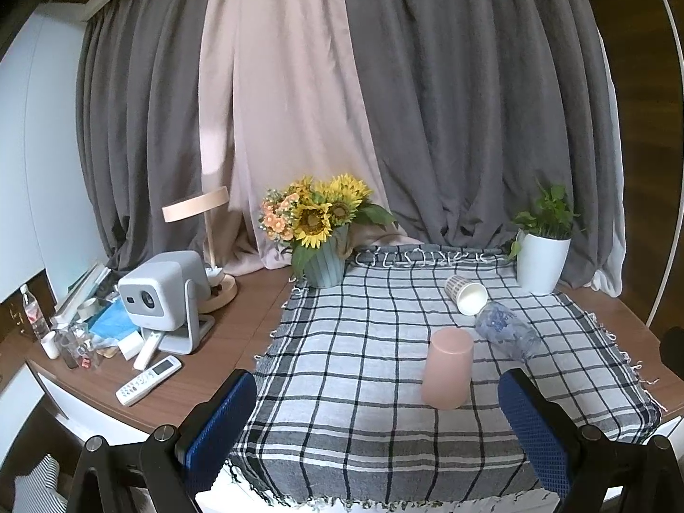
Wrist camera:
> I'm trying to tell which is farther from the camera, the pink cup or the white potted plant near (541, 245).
the white potted plant
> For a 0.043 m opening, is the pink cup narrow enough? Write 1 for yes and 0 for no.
0
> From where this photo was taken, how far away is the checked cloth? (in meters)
0.376 m
